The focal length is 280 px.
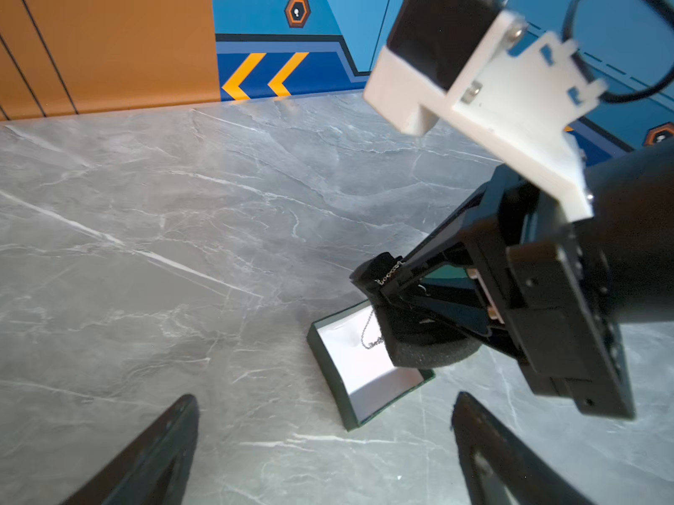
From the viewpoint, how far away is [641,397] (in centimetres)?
32.1

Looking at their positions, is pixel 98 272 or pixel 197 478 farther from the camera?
pixel 98 272

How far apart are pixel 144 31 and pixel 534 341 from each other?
518 millimetres

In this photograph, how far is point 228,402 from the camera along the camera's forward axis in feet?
0.737

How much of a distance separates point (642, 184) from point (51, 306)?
0.371 metres

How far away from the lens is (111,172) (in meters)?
0.320

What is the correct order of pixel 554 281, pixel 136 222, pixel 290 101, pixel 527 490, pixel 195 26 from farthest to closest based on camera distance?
pixel 290 101 → pixel 195 26 → pixel 136 222 → pixel 554 281 → pixel 527 490

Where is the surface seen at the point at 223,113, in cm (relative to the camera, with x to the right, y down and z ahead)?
(-17.7, -20.2, 43.1)

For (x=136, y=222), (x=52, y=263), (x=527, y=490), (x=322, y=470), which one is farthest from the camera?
(x=136, y=222)

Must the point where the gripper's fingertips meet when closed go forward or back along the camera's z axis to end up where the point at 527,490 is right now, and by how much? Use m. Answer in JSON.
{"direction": "back", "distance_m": 0.031}

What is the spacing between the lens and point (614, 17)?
0.501m

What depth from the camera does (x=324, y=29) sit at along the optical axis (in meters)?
0.494

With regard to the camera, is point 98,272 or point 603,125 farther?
point 603,125

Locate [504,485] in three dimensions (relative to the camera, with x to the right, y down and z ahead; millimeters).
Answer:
(45, 59, 79)

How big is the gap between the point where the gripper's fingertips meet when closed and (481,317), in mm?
94

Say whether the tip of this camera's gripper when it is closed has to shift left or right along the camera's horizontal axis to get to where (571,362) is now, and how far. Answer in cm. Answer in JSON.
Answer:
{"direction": "right", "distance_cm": 7.9}

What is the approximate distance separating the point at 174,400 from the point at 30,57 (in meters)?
0.421

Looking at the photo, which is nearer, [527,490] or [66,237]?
[527,490]

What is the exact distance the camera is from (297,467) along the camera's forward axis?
213 millimetres

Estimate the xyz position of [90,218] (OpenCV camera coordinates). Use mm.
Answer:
(-253, -33, 282)

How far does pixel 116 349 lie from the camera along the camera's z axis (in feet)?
0.738

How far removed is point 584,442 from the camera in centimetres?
27.8

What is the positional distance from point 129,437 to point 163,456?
17.6 cm

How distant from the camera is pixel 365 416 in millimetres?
243

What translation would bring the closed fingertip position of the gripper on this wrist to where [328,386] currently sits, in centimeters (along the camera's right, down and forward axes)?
(-0.4, 6.0, 15.4)

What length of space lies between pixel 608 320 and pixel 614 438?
11.50 inches

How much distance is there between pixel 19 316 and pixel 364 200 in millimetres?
362
